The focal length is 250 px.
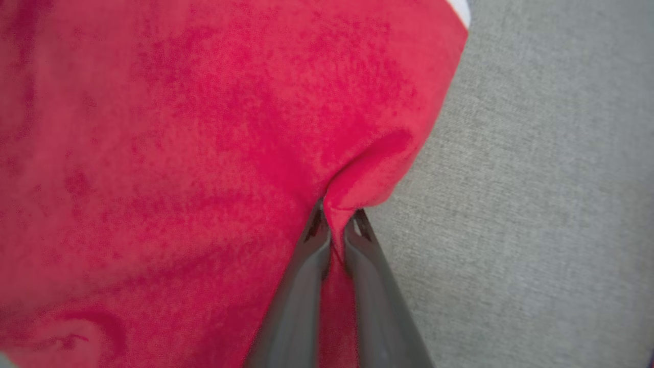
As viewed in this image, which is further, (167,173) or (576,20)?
(576,20)

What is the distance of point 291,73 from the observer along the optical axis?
10.4 cm

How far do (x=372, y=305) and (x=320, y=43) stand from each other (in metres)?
0.098

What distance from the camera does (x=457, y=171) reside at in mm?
109

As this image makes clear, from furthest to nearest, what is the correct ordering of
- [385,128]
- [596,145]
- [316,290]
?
[596,145], [385,128], [316,290]

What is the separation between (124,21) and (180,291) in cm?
11.4

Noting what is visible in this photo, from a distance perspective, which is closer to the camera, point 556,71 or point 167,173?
point 167,173

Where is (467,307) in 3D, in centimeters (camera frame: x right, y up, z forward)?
(5.9, -5.2, 10.4)

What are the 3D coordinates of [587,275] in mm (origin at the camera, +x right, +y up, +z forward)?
(119, -42, 110)

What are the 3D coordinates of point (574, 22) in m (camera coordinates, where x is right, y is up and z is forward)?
(0.133, 0.086, 0.127)

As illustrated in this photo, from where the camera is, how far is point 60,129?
9.9 cm

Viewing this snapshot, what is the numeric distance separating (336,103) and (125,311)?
0.116 m

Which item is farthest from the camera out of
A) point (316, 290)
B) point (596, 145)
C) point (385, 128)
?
point (596, 145)

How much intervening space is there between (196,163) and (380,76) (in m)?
0.080

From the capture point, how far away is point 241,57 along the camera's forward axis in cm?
10.5

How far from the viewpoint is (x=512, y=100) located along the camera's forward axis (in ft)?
0.381

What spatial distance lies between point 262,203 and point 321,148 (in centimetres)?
3.2

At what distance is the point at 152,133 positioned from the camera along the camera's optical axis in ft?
0.333

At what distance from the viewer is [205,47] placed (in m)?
0.104

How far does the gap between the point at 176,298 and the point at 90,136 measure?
7.4cm

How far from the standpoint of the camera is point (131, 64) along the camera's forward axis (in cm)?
10.3

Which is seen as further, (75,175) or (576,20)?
(576,20)

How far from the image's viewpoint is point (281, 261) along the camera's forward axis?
0.098m
